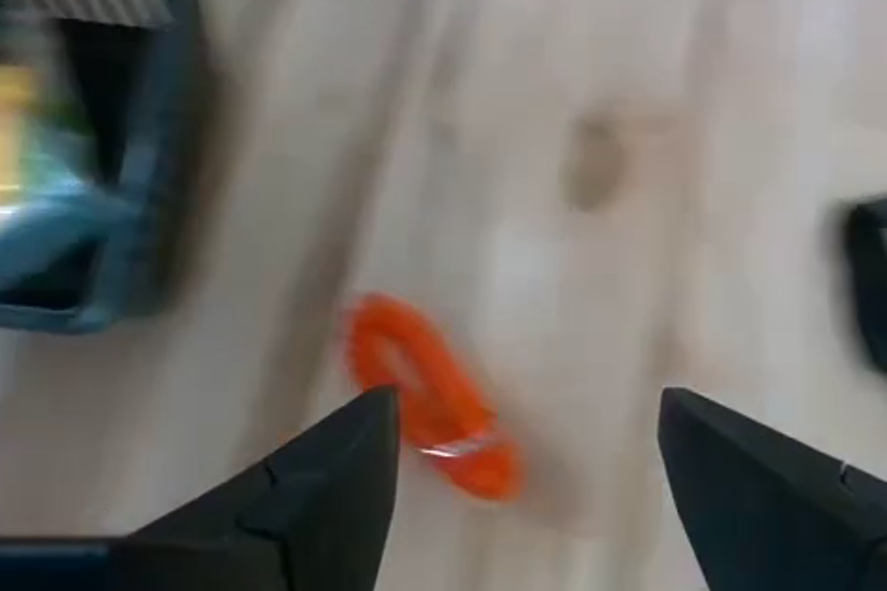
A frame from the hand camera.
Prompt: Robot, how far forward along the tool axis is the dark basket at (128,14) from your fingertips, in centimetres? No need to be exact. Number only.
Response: 10

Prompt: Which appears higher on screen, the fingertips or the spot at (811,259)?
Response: the spot at (811,259)

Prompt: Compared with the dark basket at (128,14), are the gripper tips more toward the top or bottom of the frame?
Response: bottom

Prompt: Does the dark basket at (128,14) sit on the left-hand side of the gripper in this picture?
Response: yes

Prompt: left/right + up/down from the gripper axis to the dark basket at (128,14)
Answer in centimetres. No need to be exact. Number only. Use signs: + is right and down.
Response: -11, -8

